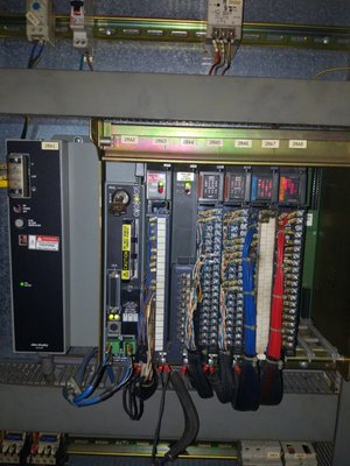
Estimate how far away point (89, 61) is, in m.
0.526
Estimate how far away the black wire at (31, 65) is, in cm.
54.5
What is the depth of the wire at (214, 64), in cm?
52.0
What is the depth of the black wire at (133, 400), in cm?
48.5
